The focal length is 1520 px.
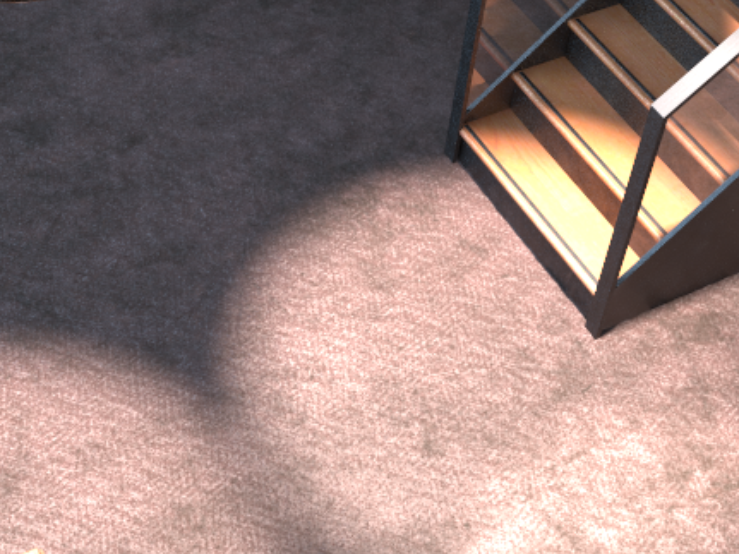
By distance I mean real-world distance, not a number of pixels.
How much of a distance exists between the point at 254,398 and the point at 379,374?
20.3 inches

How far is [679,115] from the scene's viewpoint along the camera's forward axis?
5542 mm

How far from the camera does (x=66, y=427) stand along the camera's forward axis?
231 inches

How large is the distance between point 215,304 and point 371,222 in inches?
32.6

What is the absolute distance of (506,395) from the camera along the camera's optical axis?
20.3 feet

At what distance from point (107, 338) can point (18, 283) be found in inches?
18.6

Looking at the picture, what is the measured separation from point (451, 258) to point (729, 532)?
1627mm

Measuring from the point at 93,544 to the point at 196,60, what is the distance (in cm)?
264

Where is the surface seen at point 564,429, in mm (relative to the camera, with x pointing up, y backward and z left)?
(-596, -6087, -769)

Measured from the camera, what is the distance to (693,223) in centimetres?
617

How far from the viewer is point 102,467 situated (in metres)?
5.78

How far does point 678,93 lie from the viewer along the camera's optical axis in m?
5.42

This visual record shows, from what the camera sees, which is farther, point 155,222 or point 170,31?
point 170,31

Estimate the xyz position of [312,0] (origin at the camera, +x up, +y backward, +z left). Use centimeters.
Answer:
(140, -766, 29)

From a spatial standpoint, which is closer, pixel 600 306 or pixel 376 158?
pixel 600 306

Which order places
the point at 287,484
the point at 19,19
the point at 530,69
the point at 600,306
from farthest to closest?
the point at 19,19 > the point at 530,69 > the point at 600,306 > the point at 287,484

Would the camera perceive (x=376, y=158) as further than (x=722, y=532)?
Yes

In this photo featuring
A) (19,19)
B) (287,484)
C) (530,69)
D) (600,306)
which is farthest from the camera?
(19,19)

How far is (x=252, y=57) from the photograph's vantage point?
7.34 metres

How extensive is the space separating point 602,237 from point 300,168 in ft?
4.58

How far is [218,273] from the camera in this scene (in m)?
6.44

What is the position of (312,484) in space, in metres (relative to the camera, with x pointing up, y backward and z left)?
(-0.77, -5.82, 0.21)

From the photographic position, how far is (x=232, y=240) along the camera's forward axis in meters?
6.56
